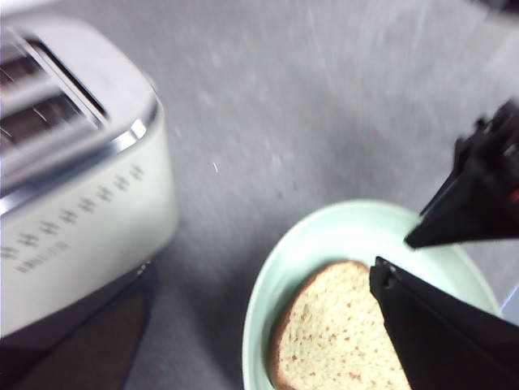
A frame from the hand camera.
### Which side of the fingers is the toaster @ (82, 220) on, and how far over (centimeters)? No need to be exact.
13 cm left

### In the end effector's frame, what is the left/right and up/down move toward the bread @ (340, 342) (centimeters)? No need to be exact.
5 cm right / 11 cm down

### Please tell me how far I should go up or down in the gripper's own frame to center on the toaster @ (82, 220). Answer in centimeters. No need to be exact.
3 cm down

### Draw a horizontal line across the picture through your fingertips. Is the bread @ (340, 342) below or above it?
below

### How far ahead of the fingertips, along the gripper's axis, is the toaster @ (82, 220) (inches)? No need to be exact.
5 in

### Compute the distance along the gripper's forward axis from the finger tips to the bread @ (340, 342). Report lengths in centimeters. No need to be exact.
9 cm

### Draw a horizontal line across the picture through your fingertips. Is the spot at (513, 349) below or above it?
below

